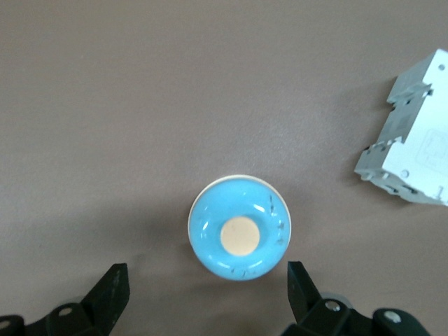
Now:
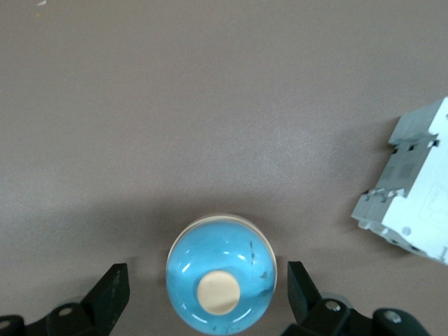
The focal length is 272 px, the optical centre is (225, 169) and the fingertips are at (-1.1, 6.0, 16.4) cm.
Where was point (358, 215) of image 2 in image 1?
[360, 168]
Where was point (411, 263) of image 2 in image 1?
[412, 212]
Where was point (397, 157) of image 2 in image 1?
[395, 113]
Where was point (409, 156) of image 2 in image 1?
[405, 109]
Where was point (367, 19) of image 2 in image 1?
out of view
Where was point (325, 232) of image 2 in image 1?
[330, 187]
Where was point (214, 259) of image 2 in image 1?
[235, 208]
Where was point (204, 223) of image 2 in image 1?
[219, 182]
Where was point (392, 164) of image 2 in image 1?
[390, 120]
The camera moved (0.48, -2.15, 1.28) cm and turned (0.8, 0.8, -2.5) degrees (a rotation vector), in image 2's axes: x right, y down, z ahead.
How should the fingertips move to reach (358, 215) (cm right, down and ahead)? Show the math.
Same point in image 1: (360, 168)
Lens distortion: small
With the camera's turn undone = (360, 168) rotated by (-0.8, -0.8, 2.5) degrees = (355, 178)
Parallax in y = 178 - 215 = -37 px
Pixels from centre = 178 - 169 = 9 px
Depth = (focal length * move down - pixels from centre * move ahead) / parallax = (272 * (-2.15) - 9 * 1.28) / (-37) = (-584.8 - 11.52) / (-37) = -596.32 / (-37) = 16.1 cm
Right of the camera = (x - centre x) * depth / focal length = (358 - 225) * 16.1 / 272 = 7.9 cm
Down from the camera = (y - centre y) * depth / focal length = (215 - 169) * 16.1 / 272 = 2.7 cm
Offset = (right, down, depth) - fingertips = (7.9, 2.7, 16.1) - (-1.1, 6.0, 16.4) = (9.0, -3.3, -0.3) cm
Between the fingers? no
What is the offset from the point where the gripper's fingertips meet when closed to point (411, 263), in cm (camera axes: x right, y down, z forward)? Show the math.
Same point in image 1: (412, 212)
Lens distortion: small
With the camera's turn undone = (412, 212) rotated by (-0.8, -0.8, 2.5) degrees = (405, 223)
Parallax in y = 223 - 263 = -40 px
Pixels from centre = 223 - 169 = 54 px
Depth = (focal length * move down - pixels from centre * move ahead) / parallax = (272 * (-2.15) - 54 * 1.28) / (-40) = (-584.8 - 69.12) / (-40) = -653.92 / (-40) = 16.3 cm
Right of the camera ≈ 11.3 cm
Down from the camera ≈ 5.8 cm
Offset = (right, down, depth) - fingertips = (11.3, 5.8, 16.3) - (-1.1, 6.0, 16.4) = (12.4, -0.2, -0.1) cm
Between the fingers? no
